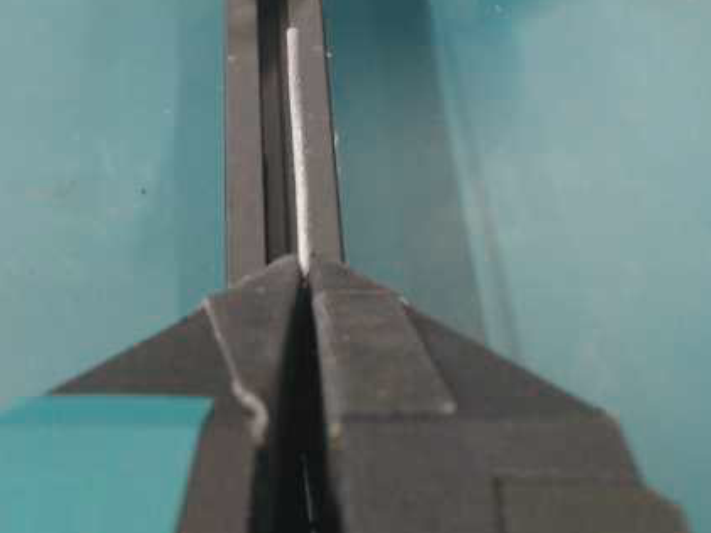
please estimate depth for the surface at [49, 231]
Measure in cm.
Its depth is about 22.7cm.

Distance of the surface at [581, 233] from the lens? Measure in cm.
That's 22.9cm.

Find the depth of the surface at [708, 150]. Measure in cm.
It's 24.0cm away.

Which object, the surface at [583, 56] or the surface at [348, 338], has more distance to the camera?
The surface at [583, 56] is the farther one.

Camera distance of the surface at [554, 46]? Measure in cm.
25.7cm or so.

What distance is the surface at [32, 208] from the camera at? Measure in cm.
The depth is 23.0cm.

